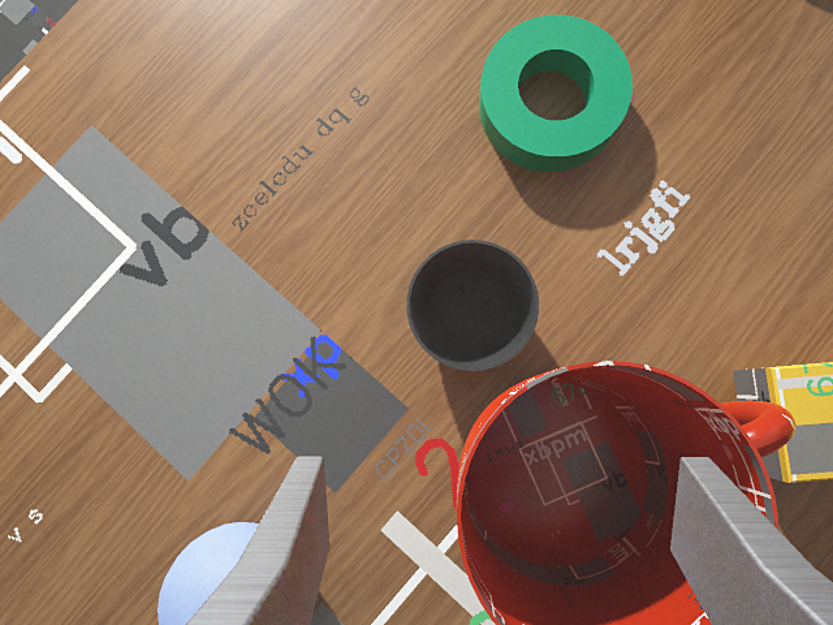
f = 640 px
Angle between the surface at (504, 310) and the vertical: 90°
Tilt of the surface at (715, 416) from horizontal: 90°
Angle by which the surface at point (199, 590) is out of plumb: 66°
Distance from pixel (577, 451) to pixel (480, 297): 76 mm
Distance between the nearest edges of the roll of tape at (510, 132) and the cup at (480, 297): 47 mm
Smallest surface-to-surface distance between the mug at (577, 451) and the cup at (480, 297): 9 mm
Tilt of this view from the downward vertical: 8°
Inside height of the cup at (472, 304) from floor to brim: 29 mm
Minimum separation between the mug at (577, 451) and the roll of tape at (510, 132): 91 mm
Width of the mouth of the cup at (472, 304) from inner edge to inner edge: 48 mm
